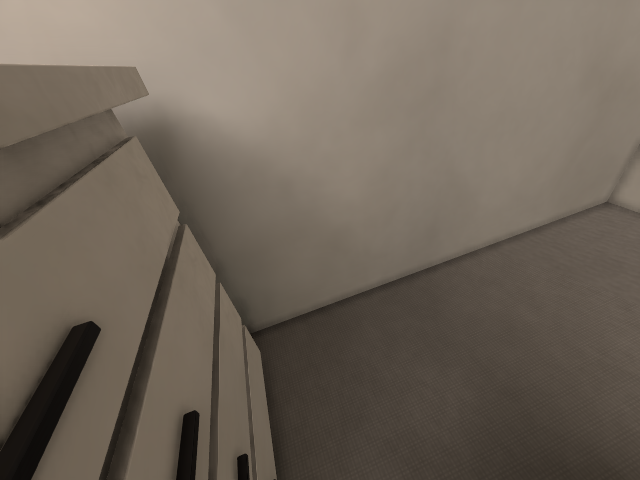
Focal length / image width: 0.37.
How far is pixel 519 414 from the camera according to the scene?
2.015 feet

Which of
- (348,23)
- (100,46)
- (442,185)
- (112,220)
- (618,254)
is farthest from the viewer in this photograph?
(618,254)

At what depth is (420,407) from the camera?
65.9cm

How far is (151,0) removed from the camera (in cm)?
42.0

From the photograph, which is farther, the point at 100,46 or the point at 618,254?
the point at 618,254

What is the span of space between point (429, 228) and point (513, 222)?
42.1 centimetres

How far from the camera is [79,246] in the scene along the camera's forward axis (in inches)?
8.43

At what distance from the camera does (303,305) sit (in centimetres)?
92.8

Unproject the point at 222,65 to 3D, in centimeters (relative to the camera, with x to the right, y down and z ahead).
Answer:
(-18.8, -33.7, 49.3)

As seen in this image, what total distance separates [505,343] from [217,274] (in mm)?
868

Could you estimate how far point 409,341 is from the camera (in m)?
0.803

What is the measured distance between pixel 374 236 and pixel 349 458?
594 mm

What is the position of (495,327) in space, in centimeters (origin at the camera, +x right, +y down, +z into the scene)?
(54.5, 27.2, 79.3)

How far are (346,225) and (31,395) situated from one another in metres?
0.705

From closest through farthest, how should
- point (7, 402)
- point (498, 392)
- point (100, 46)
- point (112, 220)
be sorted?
point (7, 402)
point (112, 220)
point (100, 46)
point (498, 392)

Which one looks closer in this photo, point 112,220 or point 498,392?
point 112,220

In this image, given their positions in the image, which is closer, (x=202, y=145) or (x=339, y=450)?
(x=202, y=145)

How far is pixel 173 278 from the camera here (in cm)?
36.5

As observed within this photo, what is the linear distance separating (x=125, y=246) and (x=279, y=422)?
64.1cm

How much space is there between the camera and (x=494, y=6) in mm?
583

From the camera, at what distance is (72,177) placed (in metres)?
0.249

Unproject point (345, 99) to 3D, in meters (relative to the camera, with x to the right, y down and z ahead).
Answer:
(0.059, -0.327, 0.593)

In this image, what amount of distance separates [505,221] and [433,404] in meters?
0.763
